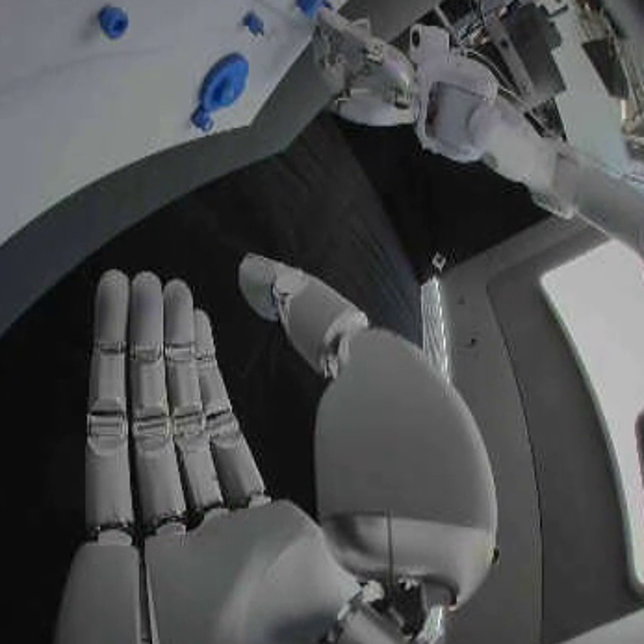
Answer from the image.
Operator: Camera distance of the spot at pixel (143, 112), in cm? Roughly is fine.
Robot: 15cm.
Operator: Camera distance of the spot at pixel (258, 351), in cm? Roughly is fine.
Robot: 76cm.
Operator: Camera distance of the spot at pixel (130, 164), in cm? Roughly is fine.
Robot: 20cm.
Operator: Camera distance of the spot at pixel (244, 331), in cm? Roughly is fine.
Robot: 73cm.
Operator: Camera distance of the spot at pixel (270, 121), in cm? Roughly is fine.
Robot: 46cm.
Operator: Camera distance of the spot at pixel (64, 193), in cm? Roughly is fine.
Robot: 12cm.
